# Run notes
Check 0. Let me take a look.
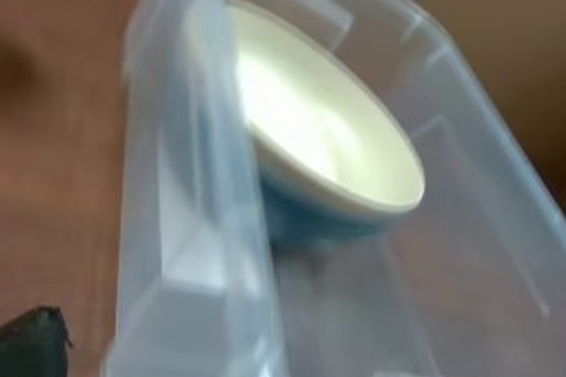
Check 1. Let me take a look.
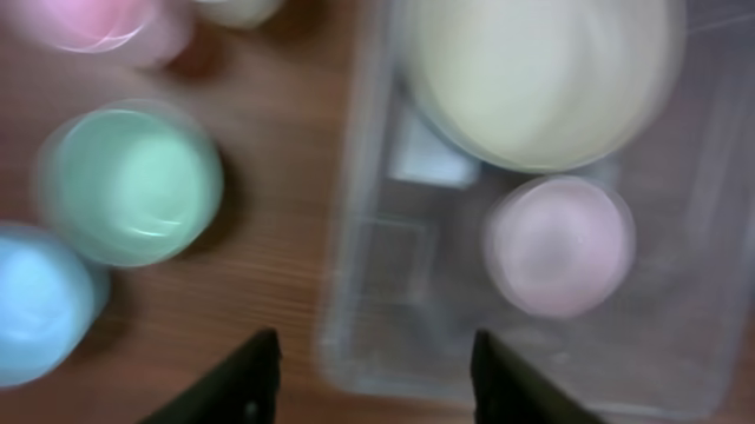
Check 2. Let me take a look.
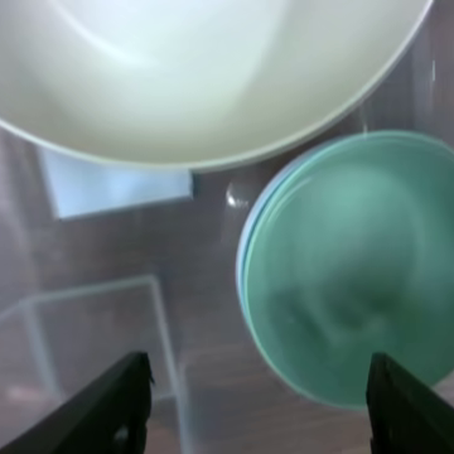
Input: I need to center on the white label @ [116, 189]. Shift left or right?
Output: Left
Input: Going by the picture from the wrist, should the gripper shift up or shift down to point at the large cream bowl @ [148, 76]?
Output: Up
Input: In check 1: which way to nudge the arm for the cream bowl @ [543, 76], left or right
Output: Right
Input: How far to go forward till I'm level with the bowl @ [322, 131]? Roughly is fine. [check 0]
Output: Roughly 320 millimeters
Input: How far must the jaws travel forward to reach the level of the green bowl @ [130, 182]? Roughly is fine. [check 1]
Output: Roughly 238 millimeters
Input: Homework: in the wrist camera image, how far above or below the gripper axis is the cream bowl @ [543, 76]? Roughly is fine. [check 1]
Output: 33 millimeters up
